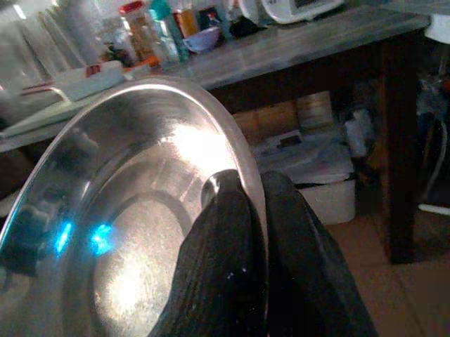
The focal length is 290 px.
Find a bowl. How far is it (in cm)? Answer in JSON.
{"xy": [200, 42], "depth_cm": 99.5}
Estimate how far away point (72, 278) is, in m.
0.162
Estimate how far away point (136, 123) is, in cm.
15.2
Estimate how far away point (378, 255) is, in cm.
90.6
